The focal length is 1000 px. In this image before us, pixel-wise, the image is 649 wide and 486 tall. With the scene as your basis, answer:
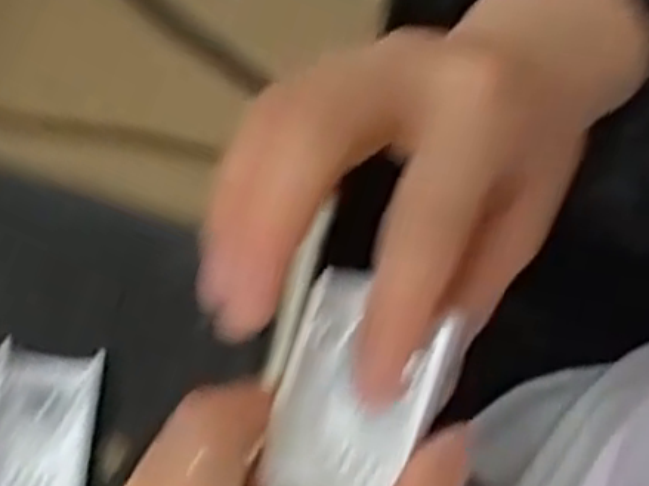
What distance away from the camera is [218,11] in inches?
17.90

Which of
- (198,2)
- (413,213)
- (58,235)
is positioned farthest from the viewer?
(198,2)

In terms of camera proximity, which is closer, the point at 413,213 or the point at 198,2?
the point at 413,213

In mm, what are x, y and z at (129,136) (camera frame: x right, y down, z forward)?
(-79, -43, 397)

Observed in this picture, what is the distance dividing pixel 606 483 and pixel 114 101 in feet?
0.760

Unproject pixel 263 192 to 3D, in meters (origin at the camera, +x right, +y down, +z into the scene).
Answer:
(-0.014, -0.012, 0.228)

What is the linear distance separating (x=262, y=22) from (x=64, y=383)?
0.196 meters

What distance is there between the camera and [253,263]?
0.231 m

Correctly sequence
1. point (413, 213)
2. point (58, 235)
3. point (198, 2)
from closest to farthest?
point (413, 213)
point (58, 235)
point (198, 2)

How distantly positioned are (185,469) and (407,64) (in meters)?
0.106

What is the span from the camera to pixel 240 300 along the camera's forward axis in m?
0.232

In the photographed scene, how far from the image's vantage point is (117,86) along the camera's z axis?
0.397 meters

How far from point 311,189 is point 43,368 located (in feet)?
0.543

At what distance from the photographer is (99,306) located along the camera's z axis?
371 millimetres

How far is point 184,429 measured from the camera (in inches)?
8.50

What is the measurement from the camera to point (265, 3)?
0.448 metres

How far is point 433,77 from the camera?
238 millimetres

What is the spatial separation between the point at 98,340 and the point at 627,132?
0.197m

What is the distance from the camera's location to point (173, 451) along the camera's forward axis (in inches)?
8.28

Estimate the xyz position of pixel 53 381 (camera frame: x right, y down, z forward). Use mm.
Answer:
(-94, 48, 345)

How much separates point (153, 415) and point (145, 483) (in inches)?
5.87

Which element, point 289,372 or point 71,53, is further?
point 71,53

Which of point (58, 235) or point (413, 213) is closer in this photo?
point (413, 213)
